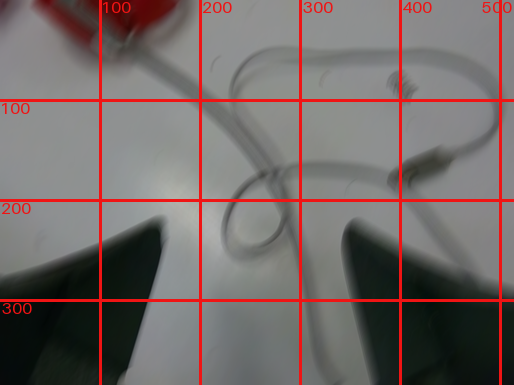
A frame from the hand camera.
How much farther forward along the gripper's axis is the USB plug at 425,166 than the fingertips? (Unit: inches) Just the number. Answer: 3.8
